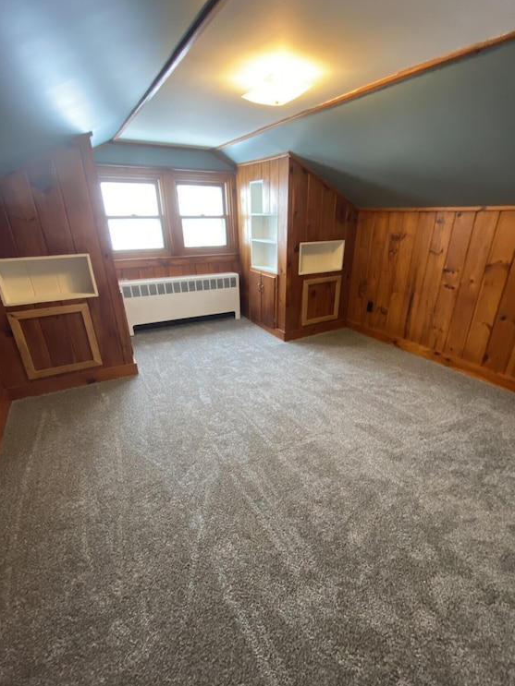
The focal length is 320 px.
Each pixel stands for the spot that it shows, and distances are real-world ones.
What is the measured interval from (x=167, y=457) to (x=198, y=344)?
1.81 meters

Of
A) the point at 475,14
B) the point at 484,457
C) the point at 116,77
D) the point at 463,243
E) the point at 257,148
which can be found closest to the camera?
the point at 475,14

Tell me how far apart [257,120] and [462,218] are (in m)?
1.92

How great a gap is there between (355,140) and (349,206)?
1208 mm

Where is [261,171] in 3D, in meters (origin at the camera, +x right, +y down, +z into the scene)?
(0.04, -1.91, 3.67)

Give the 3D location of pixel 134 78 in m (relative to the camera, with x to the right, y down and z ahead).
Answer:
(-0.60, -1.30, 1.65)

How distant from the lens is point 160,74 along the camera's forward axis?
5.69 feet

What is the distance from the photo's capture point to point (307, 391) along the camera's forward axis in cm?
262

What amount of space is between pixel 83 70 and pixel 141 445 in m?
1.87

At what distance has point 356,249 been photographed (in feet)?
12.7

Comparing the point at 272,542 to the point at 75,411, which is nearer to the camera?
the point at 272,542

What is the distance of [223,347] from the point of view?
350 cm

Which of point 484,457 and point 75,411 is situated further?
point 75,411

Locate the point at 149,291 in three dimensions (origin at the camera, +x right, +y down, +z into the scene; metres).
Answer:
(-1.31, -0.61, 3.90)

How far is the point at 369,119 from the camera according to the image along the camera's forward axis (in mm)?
2221

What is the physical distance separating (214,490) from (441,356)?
2.59 metres

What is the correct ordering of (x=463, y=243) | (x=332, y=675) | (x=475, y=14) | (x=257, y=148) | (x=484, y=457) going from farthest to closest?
(x=257, y=148), (x=463, y=243), (x=484, y=457), (x=475, y=14), (x=332, y=675)

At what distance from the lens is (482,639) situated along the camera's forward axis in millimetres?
1042

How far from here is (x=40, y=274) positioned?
2.65 meters

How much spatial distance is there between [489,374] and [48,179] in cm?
383

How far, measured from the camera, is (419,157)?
2.36 m

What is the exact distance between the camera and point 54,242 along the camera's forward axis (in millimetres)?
2457

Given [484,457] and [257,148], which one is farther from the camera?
[257,148]
